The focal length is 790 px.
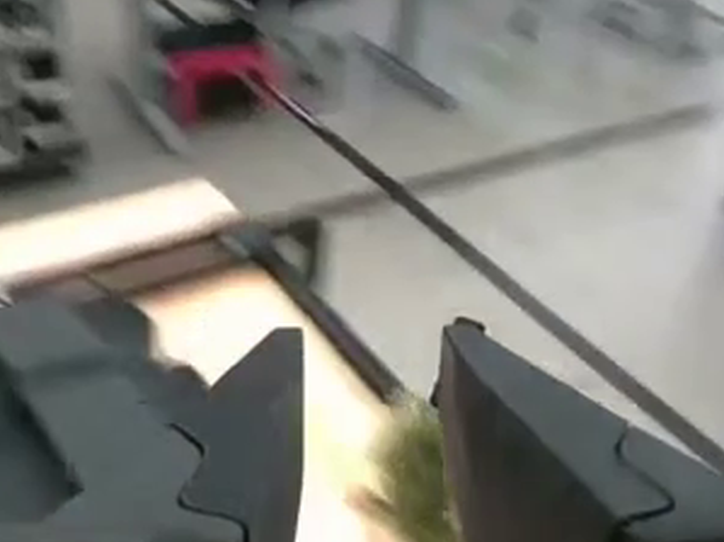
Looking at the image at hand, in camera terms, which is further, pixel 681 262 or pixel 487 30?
pixel 487 30

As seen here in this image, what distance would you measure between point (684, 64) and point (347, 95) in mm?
1768

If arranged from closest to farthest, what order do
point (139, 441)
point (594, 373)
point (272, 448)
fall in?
point (272, 448) → point (139, 441) → point (594, 373)

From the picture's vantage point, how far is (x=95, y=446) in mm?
432

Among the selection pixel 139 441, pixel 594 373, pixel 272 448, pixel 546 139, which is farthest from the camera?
pixel 546 139

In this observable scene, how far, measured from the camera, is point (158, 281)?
32.99 inches

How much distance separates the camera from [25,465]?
17.57 inches

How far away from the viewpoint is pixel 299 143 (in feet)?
9.23

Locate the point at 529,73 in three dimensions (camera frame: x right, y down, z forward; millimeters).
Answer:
(740, -889, 3544)

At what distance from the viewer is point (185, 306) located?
82.9 cm

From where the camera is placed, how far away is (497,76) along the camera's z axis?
11.424 feet

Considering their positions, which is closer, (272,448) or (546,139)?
(272,448)

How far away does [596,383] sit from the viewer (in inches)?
81.64

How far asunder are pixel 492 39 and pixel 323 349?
10.918 ft

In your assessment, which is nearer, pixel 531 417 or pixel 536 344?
pixel 531 417

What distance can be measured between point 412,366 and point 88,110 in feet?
5.28

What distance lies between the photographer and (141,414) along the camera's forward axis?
46.6 centimetres

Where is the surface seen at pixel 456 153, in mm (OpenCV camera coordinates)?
(341, -437, 2916)

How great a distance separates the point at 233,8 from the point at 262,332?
243.1cm

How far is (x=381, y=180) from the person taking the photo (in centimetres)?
270.1

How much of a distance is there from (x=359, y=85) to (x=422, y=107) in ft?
0.96

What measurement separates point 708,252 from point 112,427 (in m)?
2.50

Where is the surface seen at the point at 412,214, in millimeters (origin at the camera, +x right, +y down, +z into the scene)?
(158, -188, 2575)
